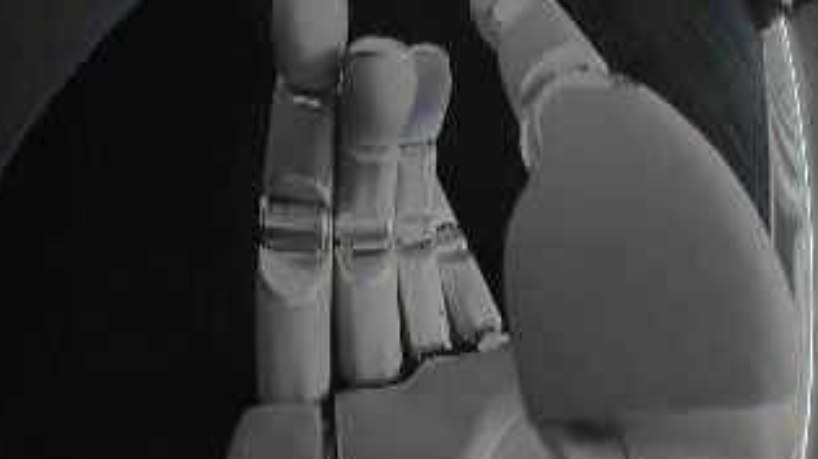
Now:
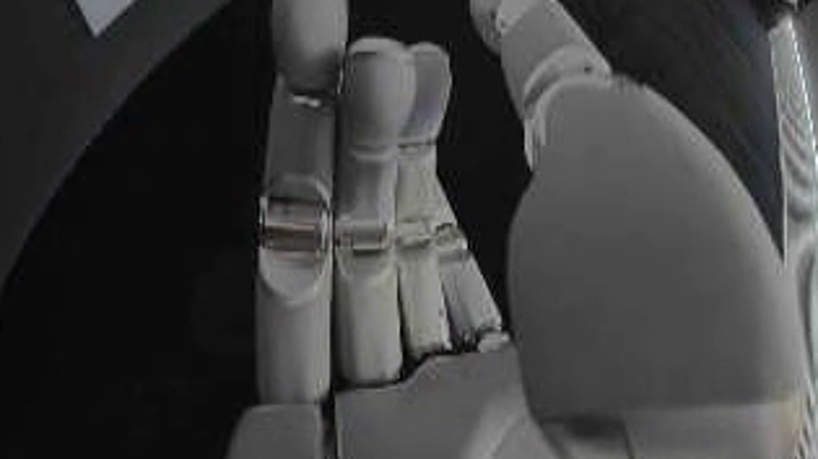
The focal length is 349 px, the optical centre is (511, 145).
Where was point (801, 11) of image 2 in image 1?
[795, 13]
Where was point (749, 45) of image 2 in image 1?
[743, 44]
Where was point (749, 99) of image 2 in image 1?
[741, 98]
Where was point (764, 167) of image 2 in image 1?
[754, 167]
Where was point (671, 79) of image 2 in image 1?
[663, 71]
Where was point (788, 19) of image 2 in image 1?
[781, 20]
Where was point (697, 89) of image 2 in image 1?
[689, 83]
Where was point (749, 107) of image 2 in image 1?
[740, 106]
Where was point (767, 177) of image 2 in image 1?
[757, 178]
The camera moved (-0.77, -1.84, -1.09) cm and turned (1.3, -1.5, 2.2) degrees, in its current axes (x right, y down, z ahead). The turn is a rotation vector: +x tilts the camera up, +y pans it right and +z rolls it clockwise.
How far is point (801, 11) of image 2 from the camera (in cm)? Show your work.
Match in image 1: (795, 13)
Lens distortion: too large to triangulate
Estimated depth ≈ 219.7 cm
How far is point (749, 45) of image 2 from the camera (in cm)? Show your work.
Match in image 1: (743, 44)
Lens distortion: too large to triangulate
Estimated depth ≈ 191.0 cm
